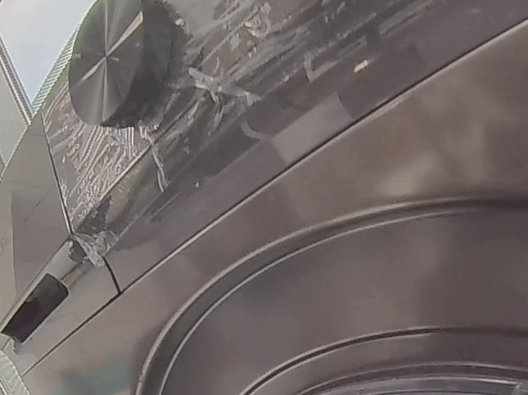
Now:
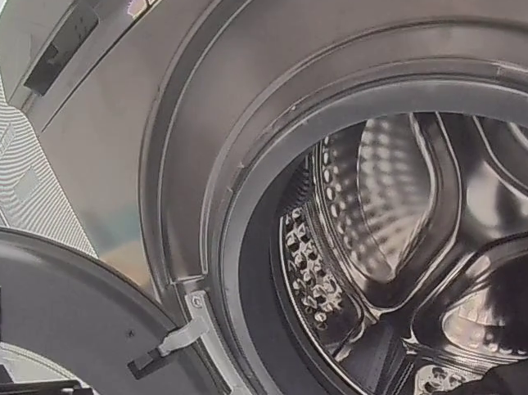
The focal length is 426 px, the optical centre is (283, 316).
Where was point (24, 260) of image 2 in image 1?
out of view
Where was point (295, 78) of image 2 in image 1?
[284, 376]
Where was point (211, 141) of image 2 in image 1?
out of view
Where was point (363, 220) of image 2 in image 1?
out of view
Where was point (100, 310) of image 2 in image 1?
out of view
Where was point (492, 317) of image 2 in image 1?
out of view
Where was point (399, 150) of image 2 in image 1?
hidden
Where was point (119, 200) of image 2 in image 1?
out of view
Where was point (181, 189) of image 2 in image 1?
out of view
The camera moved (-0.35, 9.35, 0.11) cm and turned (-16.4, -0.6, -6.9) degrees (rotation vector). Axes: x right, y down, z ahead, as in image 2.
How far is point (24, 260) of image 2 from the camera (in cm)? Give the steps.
In image 1: out of view, so can't triangulate
Depth by eye ≈ 28.8 cm
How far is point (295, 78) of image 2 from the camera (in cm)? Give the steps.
In image 1: (284, 376)
Lens distortion: too large to triangulate
Depth by eye ≈ 20.2 cm
